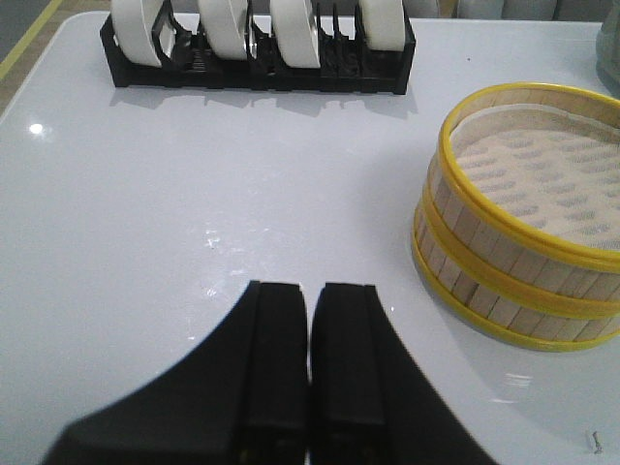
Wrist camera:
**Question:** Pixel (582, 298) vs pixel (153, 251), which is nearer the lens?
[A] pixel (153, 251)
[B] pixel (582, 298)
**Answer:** [B] pixel (582, 298)

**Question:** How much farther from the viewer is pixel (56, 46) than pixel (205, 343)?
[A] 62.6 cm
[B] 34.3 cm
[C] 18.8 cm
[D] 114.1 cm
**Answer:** [A] 62.6 cm

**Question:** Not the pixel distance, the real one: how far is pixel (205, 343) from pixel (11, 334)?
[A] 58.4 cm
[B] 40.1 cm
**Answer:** [B] 40.1 cm

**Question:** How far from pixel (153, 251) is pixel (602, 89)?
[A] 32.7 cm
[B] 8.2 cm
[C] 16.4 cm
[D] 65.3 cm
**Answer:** [D] 65.3 cm

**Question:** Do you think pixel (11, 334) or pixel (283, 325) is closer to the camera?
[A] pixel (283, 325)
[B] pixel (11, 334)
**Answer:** [A] pixel (283, 325)

